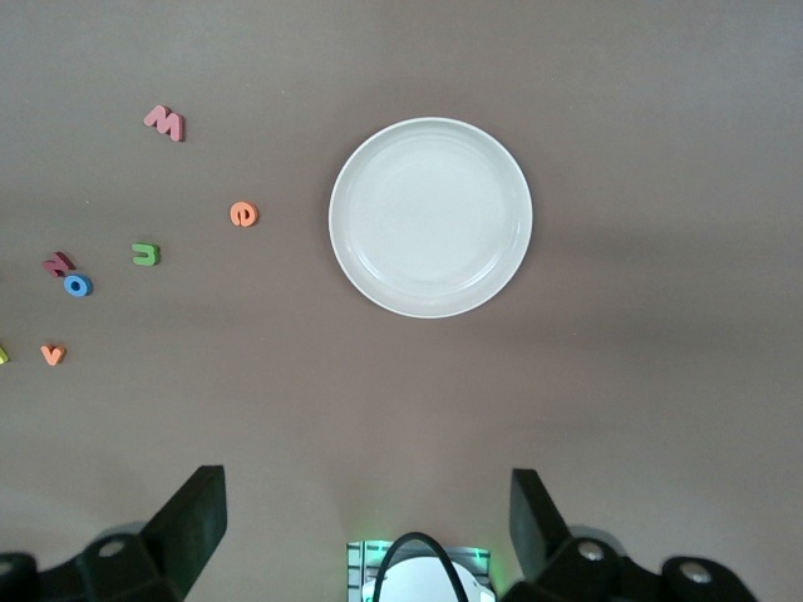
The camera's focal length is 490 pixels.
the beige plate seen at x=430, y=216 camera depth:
492 mm
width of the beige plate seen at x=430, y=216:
199 mm
